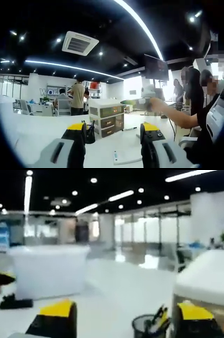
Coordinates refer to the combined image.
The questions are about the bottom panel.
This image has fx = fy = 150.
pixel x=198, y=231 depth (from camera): 448.2 centimeters
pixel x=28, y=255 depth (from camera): 60.1 centimeters
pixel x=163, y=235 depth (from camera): 532.2 centimeters
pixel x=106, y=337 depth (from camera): 40.8 centimeters
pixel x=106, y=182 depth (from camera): 416.2 centimeters
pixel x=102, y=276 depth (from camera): 109.9 centimeters
